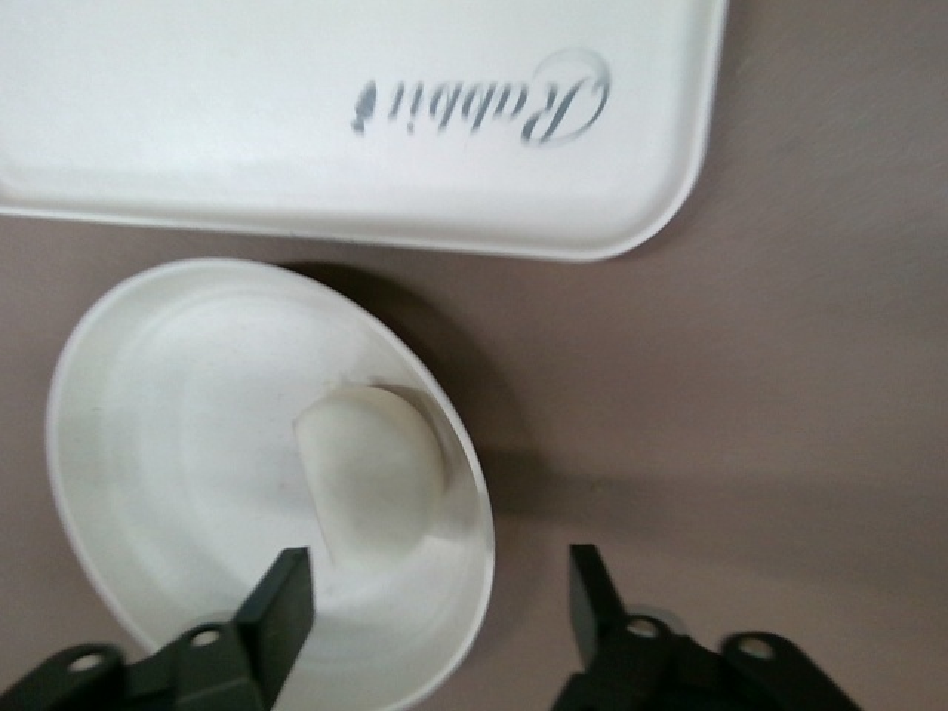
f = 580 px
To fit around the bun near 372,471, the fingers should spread 5.5 centimetres.
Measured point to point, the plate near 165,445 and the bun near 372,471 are 10.5 centimetres apart.
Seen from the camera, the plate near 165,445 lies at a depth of 25.6 centimetres.
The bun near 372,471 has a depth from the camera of 22.4 centimetres.
